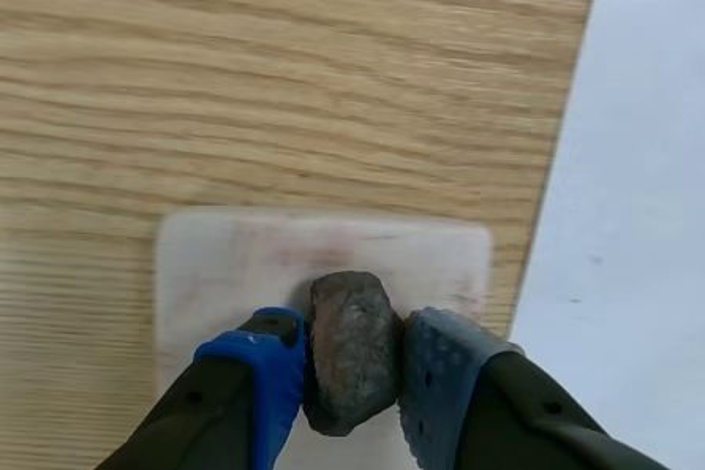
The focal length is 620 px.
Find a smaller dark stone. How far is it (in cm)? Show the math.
Location: (353, 372)
Edge pixels: (308, 352), (400, 357)
Size in pixels = sqrt((400 - 308)^2 + (357 - 352)^2) = 92 px
True size: about 2.0 cm
Depth = focal length * true size / size in pixels = 620 * 2.0 / 92 = 13.5 cm
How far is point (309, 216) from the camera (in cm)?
11.4
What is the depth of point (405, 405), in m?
0.142
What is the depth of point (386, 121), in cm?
11.4
